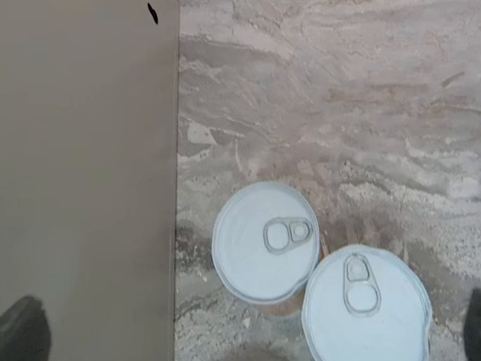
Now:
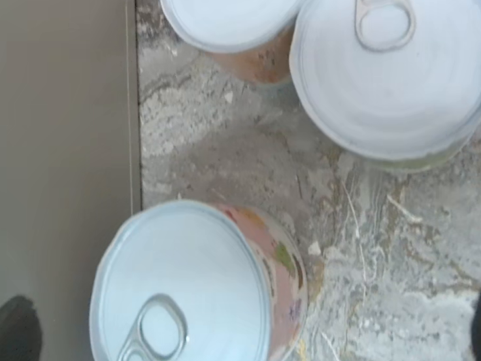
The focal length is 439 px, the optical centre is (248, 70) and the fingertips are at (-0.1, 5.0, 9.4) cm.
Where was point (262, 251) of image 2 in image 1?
out of view
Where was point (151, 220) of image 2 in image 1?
out of view
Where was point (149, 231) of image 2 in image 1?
out of view
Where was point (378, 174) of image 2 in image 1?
out of view
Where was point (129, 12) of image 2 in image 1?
[170, 240]
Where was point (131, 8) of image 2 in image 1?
[172, 237]
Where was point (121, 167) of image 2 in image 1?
out of view
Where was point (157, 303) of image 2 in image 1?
out of view
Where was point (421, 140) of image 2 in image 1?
out of view
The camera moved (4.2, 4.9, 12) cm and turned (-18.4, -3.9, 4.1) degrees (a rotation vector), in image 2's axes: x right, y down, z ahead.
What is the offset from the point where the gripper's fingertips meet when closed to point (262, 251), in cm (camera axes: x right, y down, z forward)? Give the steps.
Match in image 1: out of view, so can't triangulate
Depth ~ 16.9 cm
Right of the camera ~ 0.6 cm
Down from the camera ~ 6.5 cm
Offset = (right, down, depth) - fingertips = (0.6, 6.5, 16.9) - (-0.1, 5.0, 9.4) = (0.7, 1.5, 7.5) cm
If I closed now, would that point be between the fingertips? no
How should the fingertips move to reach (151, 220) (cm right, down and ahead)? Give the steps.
Match in image 1: out of view, so can't triangulate
Depth ~ 17.6 cm
Right of the camera ~ -3.9 cm
Down from the camera ~ 5.6 cm
Offset = (right, down, depth) - fingertips = (-3.9, 5.6, 17.6) - (-0.1, 5.0, 9.4) = (-3.8, 0.6, 8.2) cm
If I closed now, would that point be between the fingertips? no
